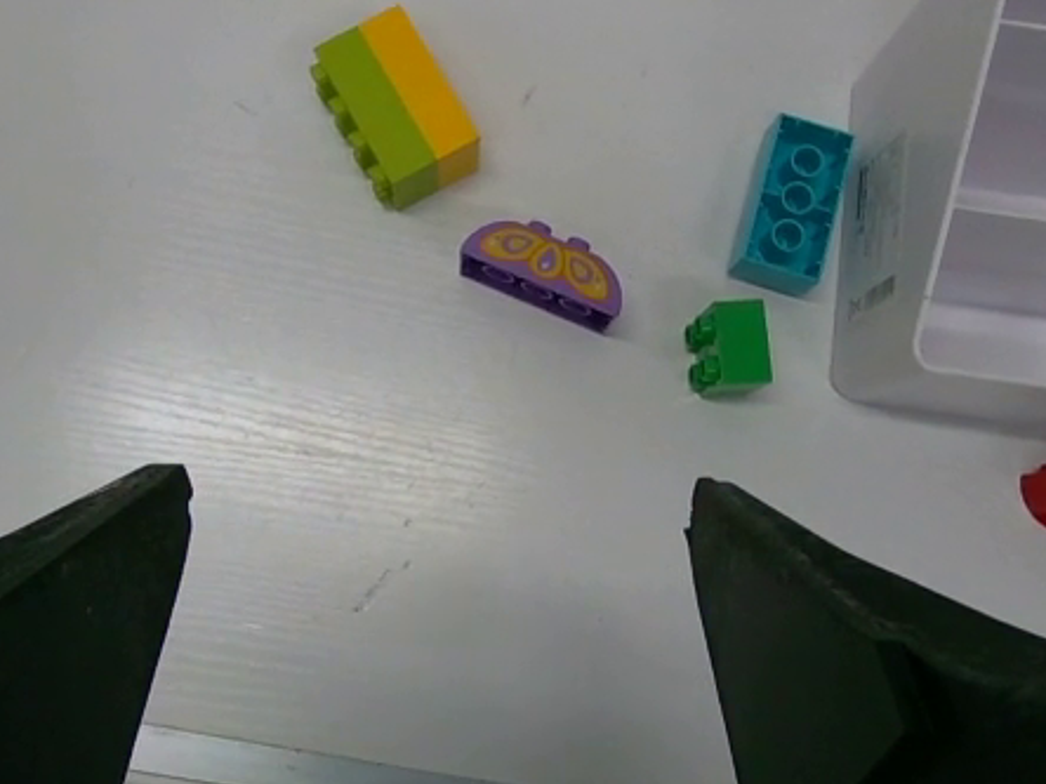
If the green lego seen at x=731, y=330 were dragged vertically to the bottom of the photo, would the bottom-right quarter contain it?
Yes.
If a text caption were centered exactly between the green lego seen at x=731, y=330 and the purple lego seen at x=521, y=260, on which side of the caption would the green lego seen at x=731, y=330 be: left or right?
Right.
